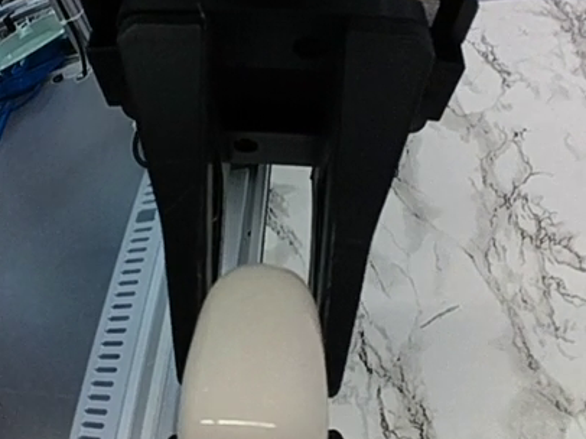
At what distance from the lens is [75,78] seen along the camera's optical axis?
652 millimetres

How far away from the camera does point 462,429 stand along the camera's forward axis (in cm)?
25.6

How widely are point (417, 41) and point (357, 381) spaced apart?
23.5 cm

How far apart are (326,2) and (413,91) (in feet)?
0.089

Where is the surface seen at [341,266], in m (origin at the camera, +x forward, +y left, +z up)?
(0.102, -0.010, -0.010)

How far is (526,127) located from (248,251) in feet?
0.847

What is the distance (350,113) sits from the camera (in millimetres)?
99

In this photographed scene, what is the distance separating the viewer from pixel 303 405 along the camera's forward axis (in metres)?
0.071

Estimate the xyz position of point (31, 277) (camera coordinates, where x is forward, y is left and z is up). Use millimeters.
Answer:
(413, 240, -56)

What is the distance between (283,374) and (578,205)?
0.339 meters

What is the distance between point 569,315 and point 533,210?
89 mm

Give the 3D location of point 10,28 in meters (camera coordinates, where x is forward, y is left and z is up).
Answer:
(0.976, 0.656, 0.448)

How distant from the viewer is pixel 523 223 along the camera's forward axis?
33.6 centimetres

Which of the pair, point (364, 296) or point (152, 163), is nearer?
point (152, 163)

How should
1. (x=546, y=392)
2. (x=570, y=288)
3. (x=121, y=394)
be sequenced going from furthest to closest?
1. (x=121, y=394)
2. (x=570, y=288)
3. (x=546, y=392)

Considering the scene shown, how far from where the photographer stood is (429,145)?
0.406 meters

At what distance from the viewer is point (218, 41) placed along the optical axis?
107 mm

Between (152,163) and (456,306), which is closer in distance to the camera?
(152,163)

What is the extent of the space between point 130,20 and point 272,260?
0.278m

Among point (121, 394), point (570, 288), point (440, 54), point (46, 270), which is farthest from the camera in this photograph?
point (46, 270)

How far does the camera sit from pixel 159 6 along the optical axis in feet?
0.319

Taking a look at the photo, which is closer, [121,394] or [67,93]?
[121,394]

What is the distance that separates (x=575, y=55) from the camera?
444 mm
